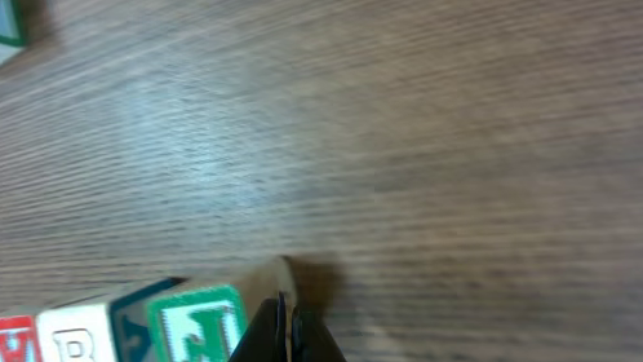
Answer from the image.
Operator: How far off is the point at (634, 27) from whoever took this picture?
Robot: 9.6 centimeters
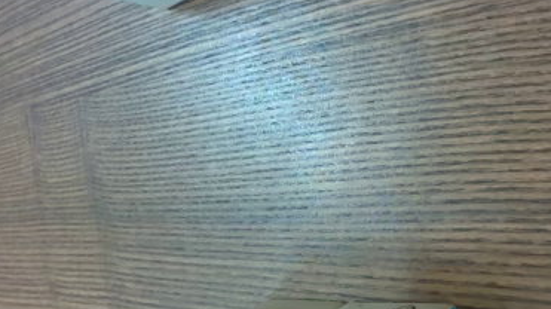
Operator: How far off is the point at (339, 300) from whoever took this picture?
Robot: 13.6 centimeters
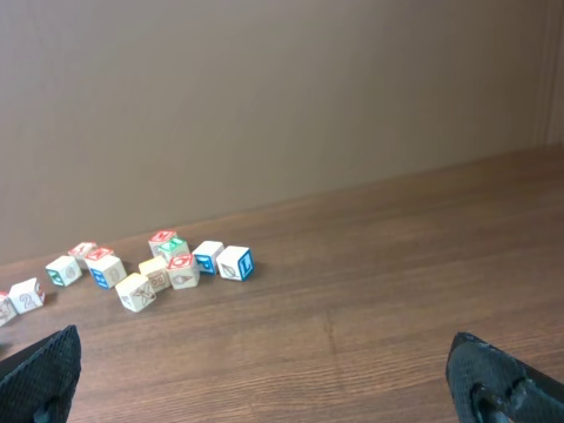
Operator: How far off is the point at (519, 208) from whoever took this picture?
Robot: 48.9 centimeters
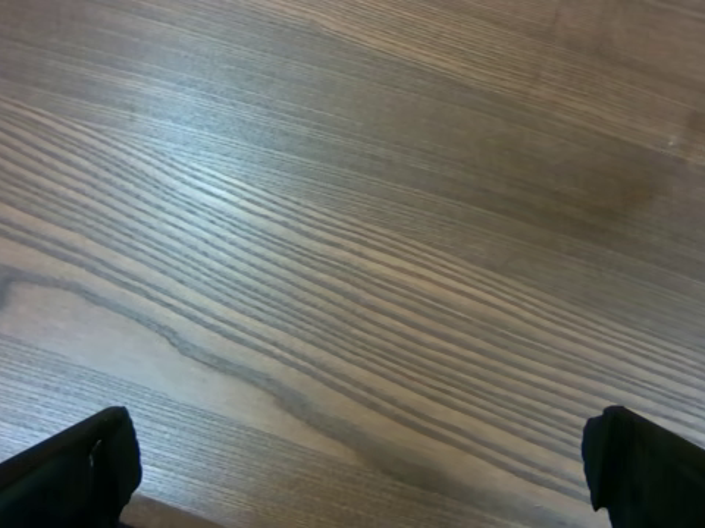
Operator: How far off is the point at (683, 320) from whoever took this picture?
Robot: 31.1 centimeters
